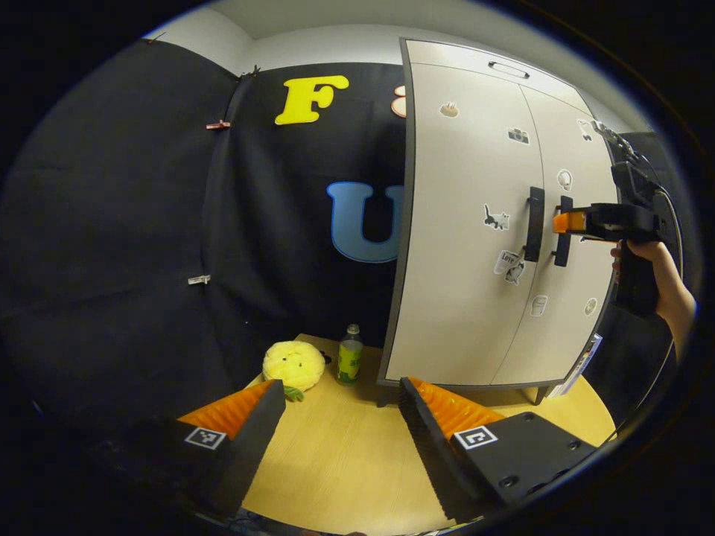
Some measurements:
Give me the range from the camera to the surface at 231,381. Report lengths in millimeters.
952 mm
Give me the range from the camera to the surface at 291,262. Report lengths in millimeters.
861 mm
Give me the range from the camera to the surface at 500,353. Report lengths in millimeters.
418 mm
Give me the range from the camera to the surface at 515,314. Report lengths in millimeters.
395 mm
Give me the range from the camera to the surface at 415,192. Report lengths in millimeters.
389 mm
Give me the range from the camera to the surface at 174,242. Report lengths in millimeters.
663 mm
